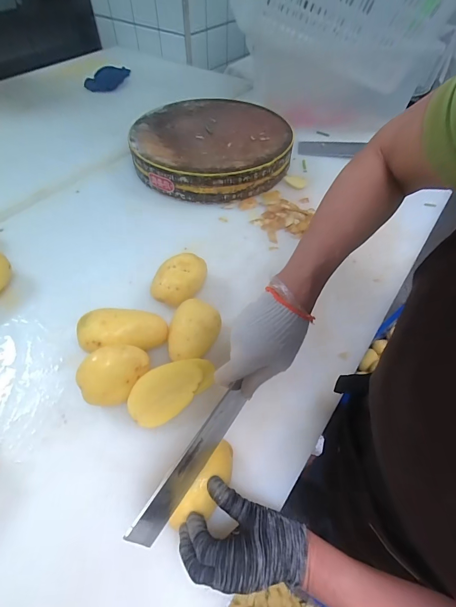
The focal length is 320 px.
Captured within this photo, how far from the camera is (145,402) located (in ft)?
1.436

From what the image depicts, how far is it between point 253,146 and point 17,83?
2.872ft

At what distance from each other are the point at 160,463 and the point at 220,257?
41.2 centimetres

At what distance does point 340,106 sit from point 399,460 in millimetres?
1235

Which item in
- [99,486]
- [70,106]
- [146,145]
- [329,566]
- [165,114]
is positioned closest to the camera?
[329,566]

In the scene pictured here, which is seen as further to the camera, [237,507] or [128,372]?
[128,372]

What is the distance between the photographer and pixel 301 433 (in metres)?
0.448

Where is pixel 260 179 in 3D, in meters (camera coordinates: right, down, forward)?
(0.080, -0.312, 0.794)

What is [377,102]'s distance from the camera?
44.68 inches

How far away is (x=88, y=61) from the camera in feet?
3.803

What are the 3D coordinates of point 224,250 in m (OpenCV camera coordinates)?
(-0.007, -0.116, 0.696)

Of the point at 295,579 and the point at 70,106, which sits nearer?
the point at 295,579

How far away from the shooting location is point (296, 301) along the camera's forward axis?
1.125 ft

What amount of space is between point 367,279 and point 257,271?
0.220 metres

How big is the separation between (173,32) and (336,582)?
182.2cm

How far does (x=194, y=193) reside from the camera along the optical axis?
2.586ft

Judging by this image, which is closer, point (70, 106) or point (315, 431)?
point (315, 431)

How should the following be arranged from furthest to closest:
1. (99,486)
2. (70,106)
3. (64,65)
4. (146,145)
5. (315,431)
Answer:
(70,106) → (64,65) → (146,145) → (315,431) → (99,486)

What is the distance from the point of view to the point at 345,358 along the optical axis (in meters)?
0.525

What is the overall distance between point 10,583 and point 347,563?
1.175ft

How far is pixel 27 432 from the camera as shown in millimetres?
450

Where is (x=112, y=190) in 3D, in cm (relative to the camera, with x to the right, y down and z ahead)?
(-30.6, -30.1, 83.9)

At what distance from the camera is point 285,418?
0.456 metres
